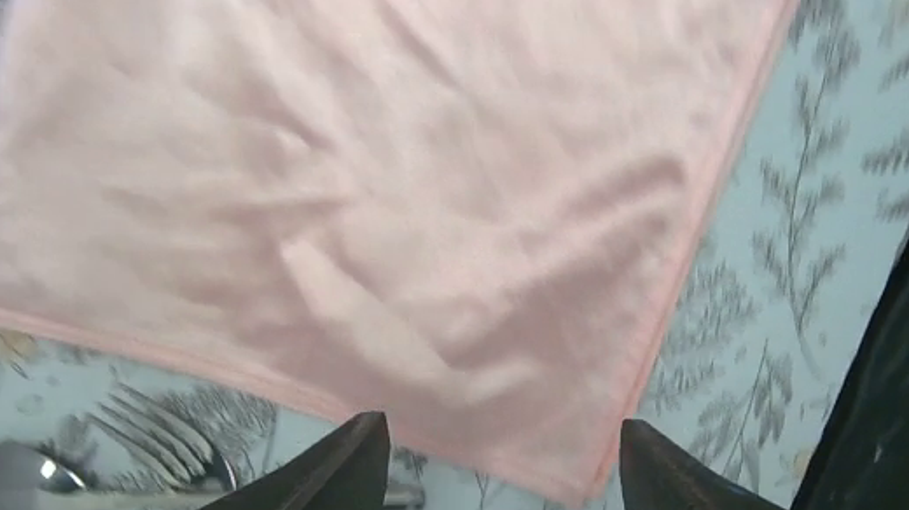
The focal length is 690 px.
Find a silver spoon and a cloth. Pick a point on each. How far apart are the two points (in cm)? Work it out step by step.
Silver spoon: at (21, 493), depth: about 24.7 cm
Cloth: at (333, 170), depth: about 23.6 cm
Gap across the image: about 16.4 cm
Depth gap = 24.7 - 23.6 = 1.1 cm
Straight-line distance = sqrt(gap across the image^2 + depth gap^2) = sqrt(16.4^2 + 1.1^2) = 16.4 cm
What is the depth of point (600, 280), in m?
0.25
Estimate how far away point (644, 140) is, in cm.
24.5
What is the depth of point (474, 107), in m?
0.24
